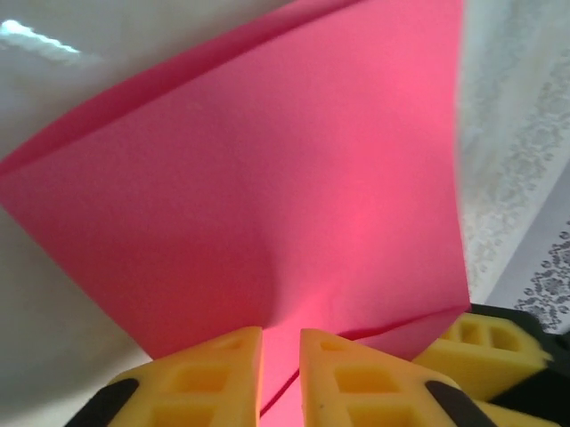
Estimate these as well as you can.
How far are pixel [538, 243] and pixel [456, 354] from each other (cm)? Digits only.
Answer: 67.1
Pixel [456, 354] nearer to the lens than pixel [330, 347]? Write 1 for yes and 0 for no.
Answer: 0
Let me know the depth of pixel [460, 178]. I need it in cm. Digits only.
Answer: 20.4
